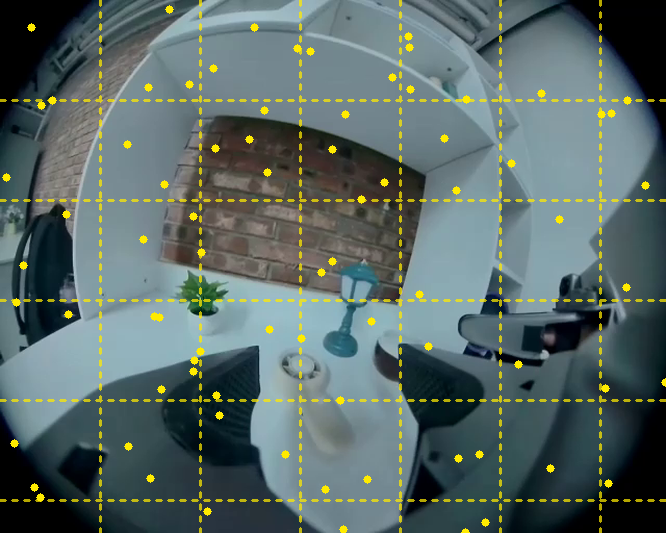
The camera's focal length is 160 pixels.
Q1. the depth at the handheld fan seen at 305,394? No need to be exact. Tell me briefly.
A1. That's 158 mm.

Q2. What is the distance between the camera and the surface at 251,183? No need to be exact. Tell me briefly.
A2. I'd estimate 391 mm.

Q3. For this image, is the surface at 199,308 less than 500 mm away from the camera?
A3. Yes

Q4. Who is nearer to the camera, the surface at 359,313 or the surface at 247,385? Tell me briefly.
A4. The surface at 247,385.

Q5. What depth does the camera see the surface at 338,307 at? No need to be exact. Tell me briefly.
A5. Maybe 416 mm.

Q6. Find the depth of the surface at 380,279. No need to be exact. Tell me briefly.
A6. That's 537 mm.

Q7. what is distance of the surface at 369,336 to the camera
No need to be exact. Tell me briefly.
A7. The surface at 369,336 sits about 395 mm away.

